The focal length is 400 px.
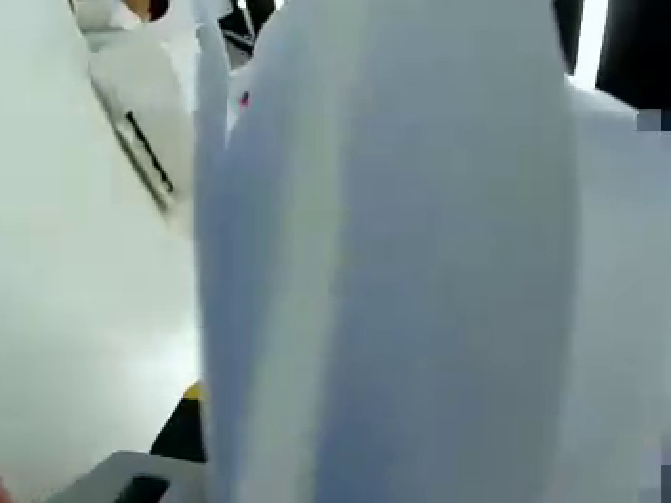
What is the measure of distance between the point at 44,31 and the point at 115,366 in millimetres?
414

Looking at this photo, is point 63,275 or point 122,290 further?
point 122,290

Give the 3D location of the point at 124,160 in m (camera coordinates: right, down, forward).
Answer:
(-0.346, -0.138, 0.584)

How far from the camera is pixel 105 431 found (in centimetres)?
12.8

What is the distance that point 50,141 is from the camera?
9.09 inches

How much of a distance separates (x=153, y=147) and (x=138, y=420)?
28.72 inches

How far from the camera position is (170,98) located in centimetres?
67.1

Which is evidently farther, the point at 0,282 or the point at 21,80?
the point at 21,80

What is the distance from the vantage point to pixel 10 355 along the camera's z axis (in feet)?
0.306

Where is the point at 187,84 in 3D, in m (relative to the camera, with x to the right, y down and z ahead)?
(-0.399, -0.440, 0.962)

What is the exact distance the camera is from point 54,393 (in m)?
0.108

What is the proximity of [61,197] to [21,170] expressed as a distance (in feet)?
0.166

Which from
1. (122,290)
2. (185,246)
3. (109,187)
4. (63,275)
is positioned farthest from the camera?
(185,246)

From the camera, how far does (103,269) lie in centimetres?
23.8

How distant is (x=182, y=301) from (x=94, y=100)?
14.98 inches

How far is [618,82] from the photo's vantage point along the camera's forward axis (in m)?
1.703

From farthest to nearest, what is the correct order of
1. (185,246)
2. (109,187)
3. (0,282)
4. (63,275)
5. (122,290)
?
(185,246)
(109,187)
(122,290)
(63,275)
(0,282)

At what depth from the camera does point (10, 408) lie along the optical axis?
3.15 inches

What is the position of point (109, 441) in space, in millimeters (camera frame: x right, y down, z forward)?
(-84, 78, 126)

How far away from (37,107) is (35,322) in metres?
0.203

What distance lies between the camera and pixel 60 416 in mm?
104

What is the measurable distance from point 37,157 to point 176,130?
0.591m

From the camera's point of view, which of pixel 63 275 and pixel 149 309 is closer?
pixel 63 275
